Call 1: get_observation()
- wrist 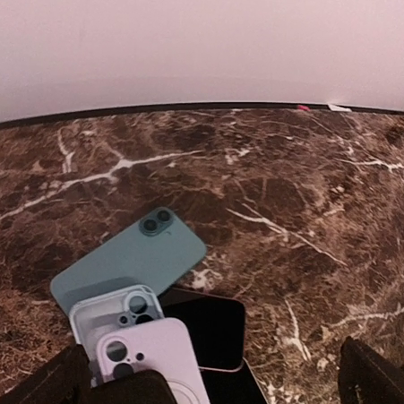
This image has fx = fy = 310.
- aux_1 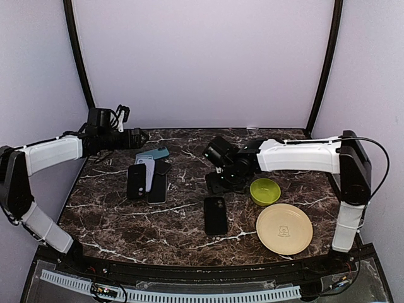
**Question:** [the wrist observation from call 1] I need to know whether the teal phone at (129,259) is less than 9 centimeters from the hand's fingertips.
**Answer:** no

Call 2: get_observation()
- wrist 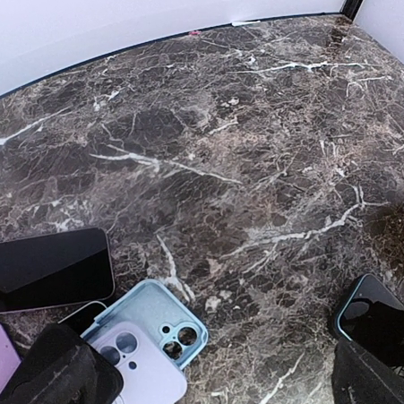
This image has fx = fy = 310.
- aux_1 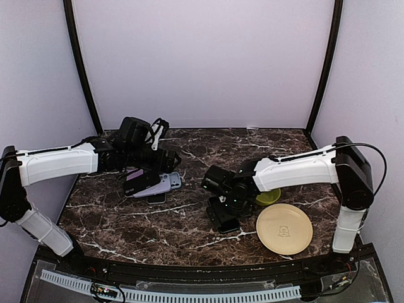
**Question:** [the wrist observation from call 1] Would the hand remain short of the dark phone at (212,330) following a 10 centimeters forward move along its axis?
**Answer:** yes

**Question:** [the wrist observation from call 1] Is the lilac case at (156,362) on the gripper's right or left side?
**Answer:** left

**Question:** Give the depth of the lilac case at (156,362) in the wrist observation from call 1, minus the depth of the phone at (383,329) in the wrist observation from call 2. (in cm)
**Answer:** -4.1

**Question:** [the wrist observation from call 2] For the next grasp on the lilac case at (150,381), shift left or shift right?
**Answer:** left

